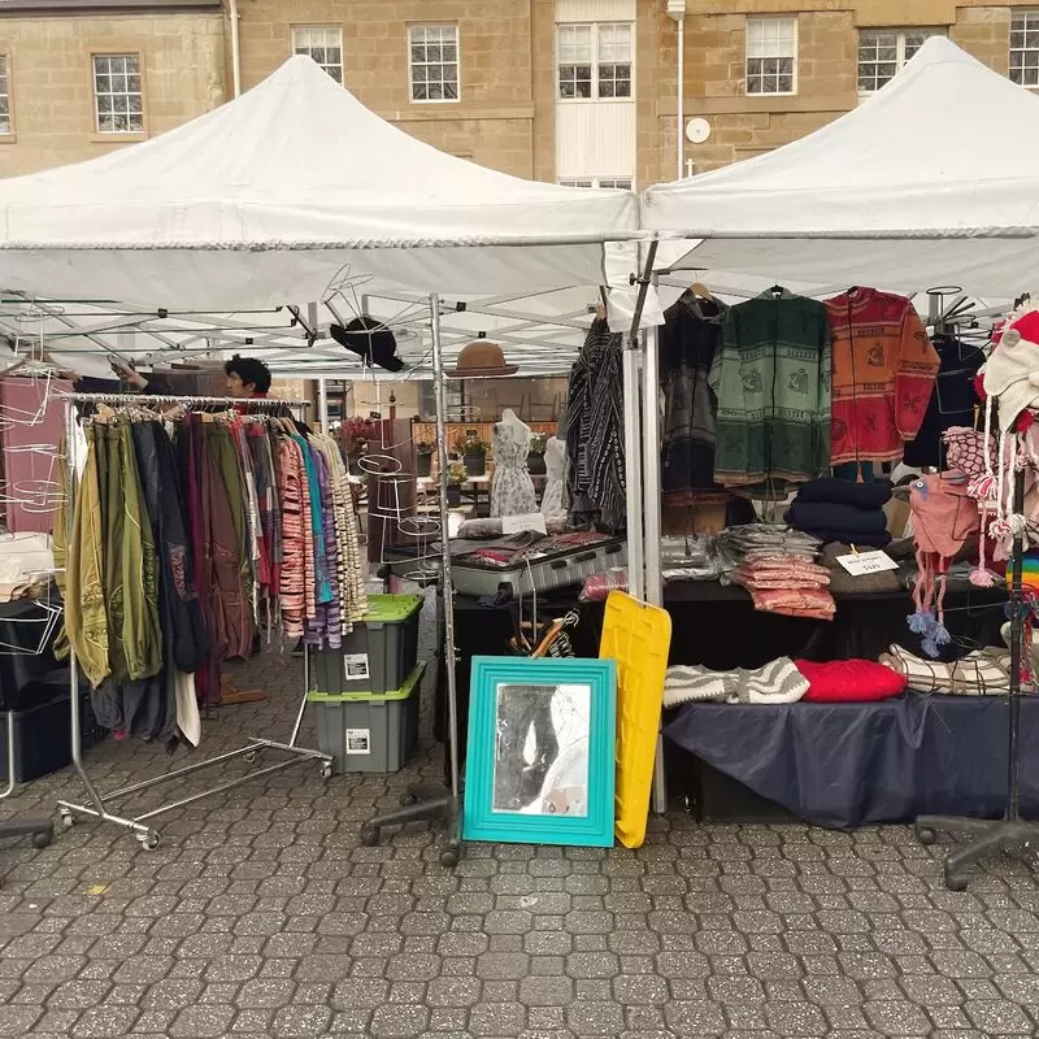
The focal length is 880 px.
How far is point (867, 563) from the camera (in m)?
4.145
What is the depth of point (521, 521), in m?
5.762
